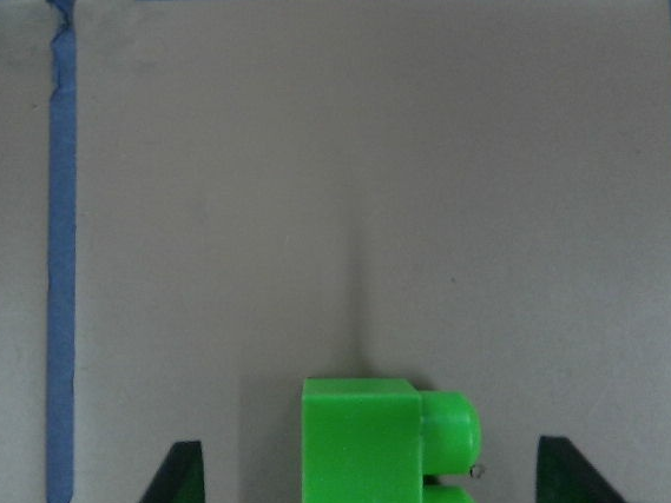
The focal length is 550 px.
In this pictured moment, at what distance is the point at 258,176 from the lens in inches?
8.17

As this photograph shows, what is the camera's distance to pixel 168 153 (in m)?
0.21

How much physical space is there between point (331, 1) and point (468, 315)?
131mm

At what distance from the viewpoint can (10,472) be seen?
0.651 ft

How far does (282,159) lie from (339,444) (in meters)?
0.10

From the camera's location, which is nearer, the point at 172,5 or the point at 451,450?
the point at 451,450

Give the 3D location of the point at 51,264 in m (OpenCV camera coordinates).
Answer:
(-0.106, 0.005, 0.203)

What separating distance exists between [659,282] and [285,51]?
0.549 feet

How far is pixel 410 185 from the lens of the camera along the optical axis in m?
0.21

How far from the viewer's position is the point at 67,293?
0.665 feet

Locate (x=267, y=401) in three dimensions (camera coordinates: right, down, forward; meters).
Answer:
(-0.025, 0.056, 0.203)

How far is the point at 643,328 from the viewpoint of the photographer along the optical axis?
208 mm

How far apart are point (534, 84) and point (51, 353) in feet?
0.69

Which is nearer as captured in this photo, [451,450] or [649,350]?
[451,450]

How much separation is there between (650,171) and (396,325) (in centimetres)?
11.4

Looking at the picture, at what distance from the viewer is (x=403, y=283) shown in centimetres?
20.6

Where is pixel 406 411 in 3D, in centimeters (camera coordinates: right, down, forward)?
(2.2, 5.0, 17.2)

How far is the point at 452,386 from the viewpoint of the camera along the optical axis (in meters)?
0.20

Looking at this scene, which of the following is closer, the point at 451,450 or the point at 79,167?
the point at 451,450

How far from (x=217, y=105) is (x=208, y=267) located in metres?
0.06

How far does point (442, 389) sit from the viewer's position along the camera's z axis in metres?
0.20
